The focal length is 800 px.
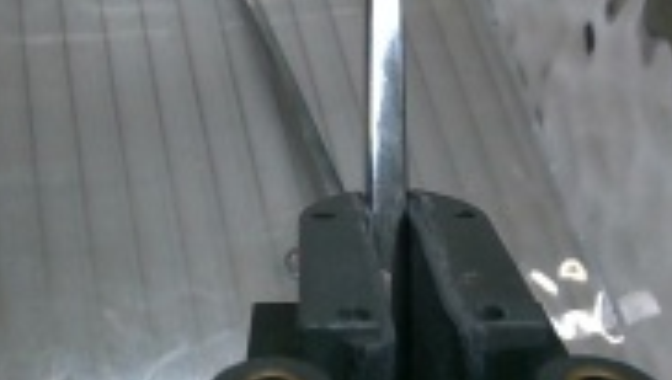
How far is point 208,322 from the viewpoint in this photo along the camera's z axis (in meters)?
0.179

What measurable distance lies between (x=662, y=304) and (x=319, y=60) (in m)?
0.106

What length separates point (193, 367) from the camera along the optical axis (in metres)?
0.173

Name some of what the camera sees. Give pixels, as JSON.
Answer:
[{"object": "stick", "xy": [382, 1]}]

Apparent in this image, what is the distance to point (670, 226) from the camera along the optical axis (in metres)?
0.174

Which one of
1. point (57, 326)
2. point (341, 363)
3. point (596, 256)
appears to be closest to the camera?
point (341, 363)

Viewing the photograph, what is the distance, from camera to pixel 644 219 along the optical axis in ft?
0.597

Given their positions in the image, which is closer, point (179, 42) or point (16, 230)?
point (16, 230)

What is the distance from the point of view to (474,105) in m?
0.221

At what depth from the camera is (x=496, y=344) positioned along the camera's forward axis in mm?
72

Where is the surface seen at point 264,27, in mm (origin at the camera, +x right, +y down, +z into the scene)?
(-20, -44, 219)

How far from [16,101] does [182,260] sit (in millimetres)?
58

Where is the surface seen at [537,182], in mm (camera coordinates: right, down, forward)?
(53, -2, 212)

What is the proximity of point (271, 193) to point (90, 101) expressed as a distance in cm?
5.1

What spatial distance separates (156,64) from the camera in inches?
8.21

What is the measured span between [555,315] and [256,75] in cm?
9.8

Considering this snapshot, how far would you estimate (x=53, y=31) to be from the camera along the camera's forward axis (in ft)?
0.680

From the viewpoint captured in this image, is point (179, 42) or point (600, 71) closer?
point (600, 71)
